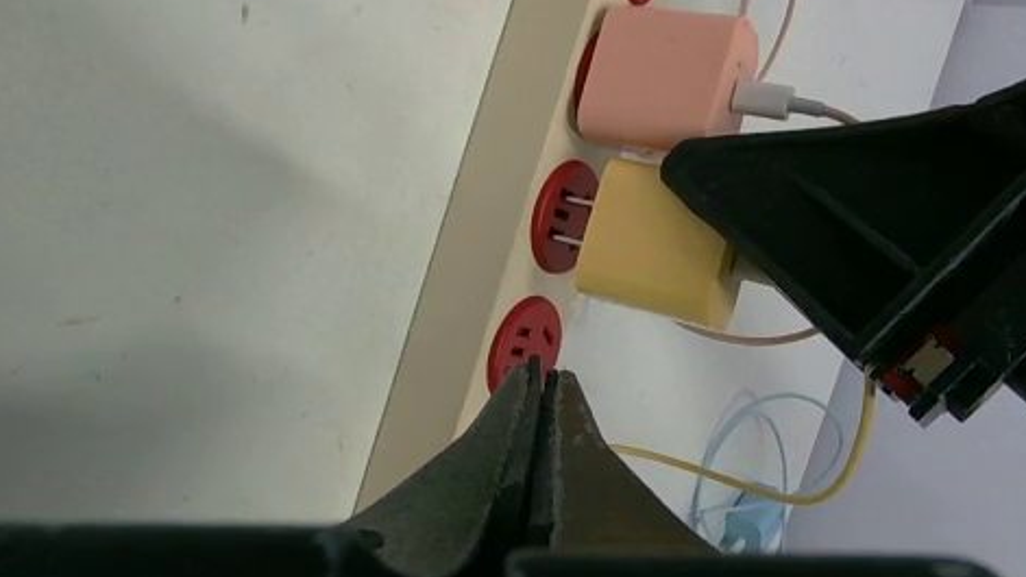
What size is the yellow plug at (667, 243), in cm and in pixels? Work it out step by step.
True size ≈ 4.3 cm
Endpoints: (588, 219), (736, 264)
Apparent size = √((736 − 588)² + (264 − 219)²) = 155 px
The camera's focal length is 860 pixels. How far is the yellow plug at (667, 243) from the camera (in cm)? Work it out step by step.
Depth = focal length × true size ÷ apparent size = 860 × 4.3 ÷ 155 = 23.9 cm
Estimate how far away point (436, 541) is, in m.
0.075
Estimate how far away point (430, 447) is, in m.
0.254
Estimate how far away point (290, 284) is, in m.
0.224
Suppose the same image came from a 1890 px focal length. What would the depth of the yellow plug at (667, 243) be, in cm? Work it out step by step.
Depth = focal length × true size ÷ apparent size = 1890 × 4.3 ÷ 155 = 52.4 cm
